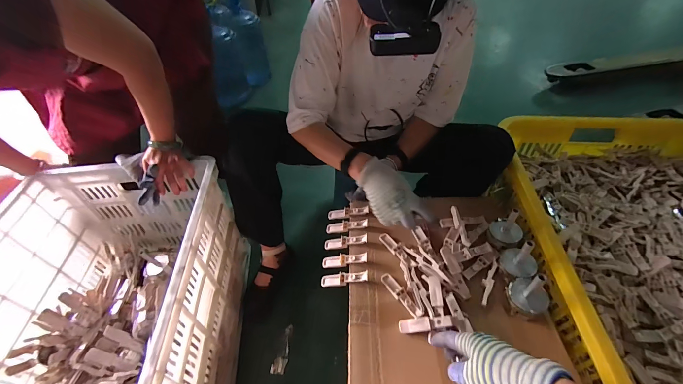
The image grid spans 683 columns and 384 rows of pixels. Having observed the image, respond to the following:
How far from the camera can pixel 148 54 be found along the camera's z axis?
0.582 m

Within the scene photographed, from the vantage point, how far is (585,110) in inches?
68.07

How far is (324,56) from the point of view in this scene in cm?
63.4

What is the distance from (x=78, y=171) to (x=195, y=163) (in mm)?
293

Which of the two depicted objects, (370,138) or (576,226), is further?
(370,138)

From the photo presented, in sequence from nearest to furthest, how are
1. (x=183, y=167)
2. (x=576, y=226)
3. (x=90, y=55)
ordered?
(x=90, y=55)
(x=576, y=226)
(x=183, y=167)

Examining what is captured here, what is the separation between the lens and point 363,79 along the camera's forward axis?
27.94 inches

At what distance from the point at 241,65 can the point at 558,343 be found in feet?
6.515

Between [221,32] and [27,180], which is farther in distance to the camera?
[221,32]

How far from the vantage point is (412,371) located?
47.8 centimetres

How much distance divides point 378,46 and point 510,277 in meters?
0.471

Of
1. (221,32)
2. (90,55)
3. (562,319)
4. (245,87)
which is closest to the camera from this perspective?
(90,55)

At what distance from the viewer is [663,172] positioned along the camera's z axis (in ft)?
2.653

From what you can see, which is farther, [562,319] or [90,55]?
[562,319]

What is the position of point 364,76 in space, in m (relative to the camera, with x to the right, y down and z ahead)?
(0.055, -0.279, 0.704)

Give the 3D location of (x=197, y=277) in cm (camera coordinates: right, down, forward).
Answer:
(-32.0, 19.1, 64.8)

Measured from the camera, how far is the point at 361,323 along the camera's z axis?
53.0cm

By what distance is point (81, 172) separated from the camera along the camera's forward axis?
0.752 meters

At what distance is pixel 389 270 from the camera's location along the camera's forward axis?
0.598 meters

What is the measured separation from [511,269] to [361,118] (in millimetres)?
514

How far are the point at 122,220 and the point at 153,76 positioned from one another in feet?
1.643

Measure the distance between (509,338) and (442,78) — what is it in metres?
0.586

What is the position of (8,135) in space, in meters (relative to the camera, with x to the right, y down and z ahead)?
(-1.367, -0.233, 1.198)
